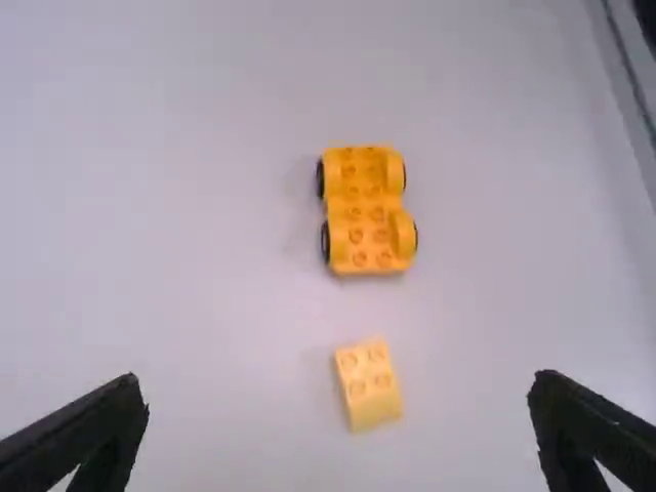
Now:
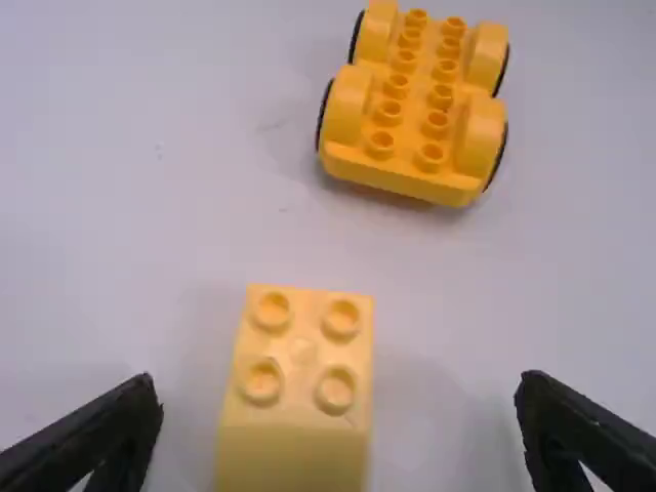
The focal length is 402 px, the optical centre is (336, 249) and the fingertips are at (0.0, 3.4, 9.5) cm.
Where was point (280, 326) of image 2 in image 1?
[354, 365]
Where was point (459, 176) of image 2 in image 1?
[399, 261]
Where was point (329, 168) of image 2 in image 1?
[337, 273]
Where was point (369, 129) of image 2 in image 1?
[353, 251]
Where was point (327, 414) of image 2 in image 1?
[383, 389]
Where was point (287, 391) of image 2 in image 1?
[366, 386]
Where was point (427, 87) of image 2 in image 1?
[370, 209]
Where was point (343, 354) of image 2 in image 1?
[382, 366]
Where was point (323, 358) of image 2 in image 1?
[374, 370]
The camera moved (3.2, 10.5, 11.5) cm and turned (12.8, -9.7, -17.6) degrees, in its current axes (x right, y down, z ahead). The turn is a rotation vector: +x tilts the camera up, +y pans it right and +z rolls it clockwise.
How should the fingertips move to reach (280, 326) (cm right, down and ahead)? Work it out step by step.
Same point in image 1: (354, 365)
Lens distortion: small
With the camera's turn undone = (354, 365) rotated by (-12.8, 9.7, 17.6) degrees = (372, 483)
Shift in y = 483 - 326 = 157 px
Pixels from centre = 483 - 249 = 234 px
Depth = (focal length × move down - pixels from centre × move ahead) / shift = (402 × 10.5 - 234 × 11.5) / 157 = (4221 - 2691) / 157 = 1530 / 157 = 9.7 cm
Right of the camera = (x - centre x) × depth / focal length = (280 - 336) × 9.7 / 402 = -1.4 cm
Down from the camera = (y - centre y) × depth / focal length = (326 - 249) × 9.7 / 402 = 1.9 cm
From the fingertips = (right, down, depth) - fingertips = (-1.4, 1.9, 9.7) - (0.0, 3.4, 9.5) = (-1.4, -1.5, 0.2) cm
Between the fingers? maybe
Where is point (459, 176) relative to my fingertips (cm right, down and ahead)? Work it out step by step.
Same point in image 1: (399, 261)
Lens distortion: small
With the camera's turn undone = (399, 261) rotated by (-12.8, 9.7, 17.6) degrees = (453, 386)
Shift in y = 386 - 176 = 210 px
Pixels from centre = 386 - 249 = 137 px
Depth = (focal length × move down - pixels from centre × move ahead) / shift = (402 × 10.5 - 137 × 11.5) / 210 = (4221 - 1575.5) / 210 = 2645.5 / 210 = 12.6 cm
Right of the camera = (x - centre x) × depth / focal length = (459 - 336) × 12.6 / 402 = 3.9 cm
Down from the camera = (y - centre y) × depth / focal length = (176 - 249) × 12.6 / 402 = -2.3 cm
From the fingertips = (right, down, depth) - fingertips = (3.9, -2.3, 12.6) - (0.0, 3.4, 9.5) = (3.9, -5.7, 3.1) cm
Between the fingers? no
